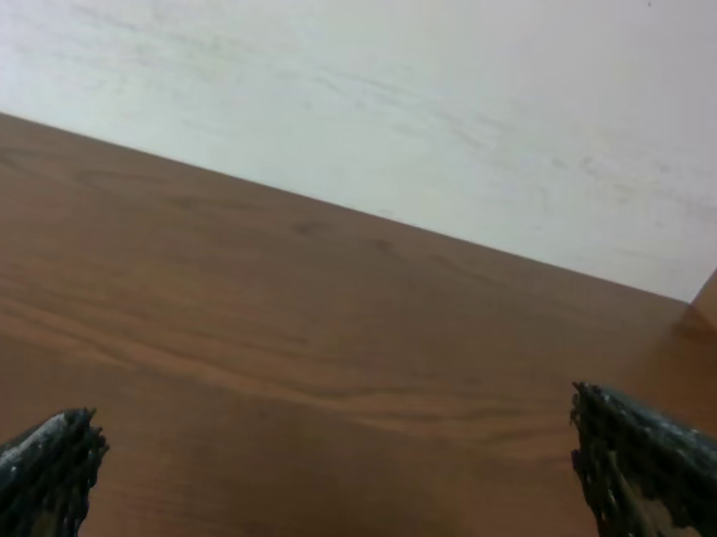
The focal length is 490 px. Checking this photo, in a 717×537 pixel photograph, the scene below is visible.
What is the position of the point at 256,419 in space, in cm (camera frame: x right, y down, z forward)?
(-6.4, 9.4, 29.7)

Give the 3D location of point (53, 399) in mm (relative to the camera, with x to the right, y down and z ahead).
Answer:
(-173, 74, 261)

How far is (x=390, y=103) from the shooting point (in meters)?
0.56

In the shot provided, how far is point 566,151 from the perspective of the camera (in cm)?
59.9

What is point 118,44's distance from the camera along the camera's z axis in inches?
20.29

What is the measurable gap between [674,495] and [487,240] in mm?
606

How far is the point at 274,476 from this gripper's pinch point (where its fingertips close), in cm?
19.6

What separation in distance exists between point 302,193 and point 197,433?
0.39 meters

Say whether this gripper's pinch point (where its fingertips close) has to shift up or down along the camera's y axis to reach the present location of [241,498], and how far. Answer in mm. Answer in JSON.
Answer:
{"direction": "down", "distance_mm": 87}

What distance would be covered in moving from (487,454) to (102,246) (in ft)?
1.12

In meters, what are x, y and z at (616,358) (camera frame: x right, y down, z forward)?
(0.259, 0.091, 0.508)

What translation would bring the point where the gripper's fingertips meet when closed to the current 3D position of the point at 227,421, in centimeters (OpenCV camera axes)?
(-7.2, 5.8, 19.4)

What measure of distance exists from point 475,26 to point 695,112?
0.28m

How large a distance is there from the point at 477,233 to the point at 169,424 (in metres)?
0.48

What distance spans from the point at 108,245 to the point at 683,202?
669mm

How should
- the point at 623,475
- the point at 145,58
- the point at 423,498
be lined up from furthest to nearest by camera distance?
the point at 145,58, the point at 423,498, the point at 623,475

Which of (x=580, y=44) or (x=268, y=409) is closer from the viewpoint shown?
(x=268, y=409)

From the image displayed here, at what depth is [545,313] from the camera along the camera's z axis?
1.784ft

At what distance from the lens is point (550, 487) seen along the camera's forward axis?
0.33 metres

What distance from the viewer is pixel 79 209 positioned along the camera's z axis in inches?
16.84

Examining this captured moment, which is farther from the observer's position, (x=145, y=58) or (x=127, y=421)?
(x=145, y=58)

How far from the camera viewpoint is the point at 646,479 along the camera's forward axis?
2.85 inches

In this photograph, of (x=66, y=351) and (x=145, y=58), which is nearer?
(x=66, y=351)

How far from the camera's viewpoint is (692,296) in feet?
2.33

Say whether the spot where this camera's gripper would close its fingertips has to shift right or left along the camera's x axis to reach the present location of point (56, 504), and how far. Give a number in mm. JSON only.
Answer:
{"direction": "left", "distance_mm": 45}

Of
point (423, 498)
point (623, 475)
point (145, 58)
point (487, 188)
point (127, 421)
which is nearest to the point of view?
point (623, 475)

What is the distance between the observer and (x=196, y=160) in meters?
0.58
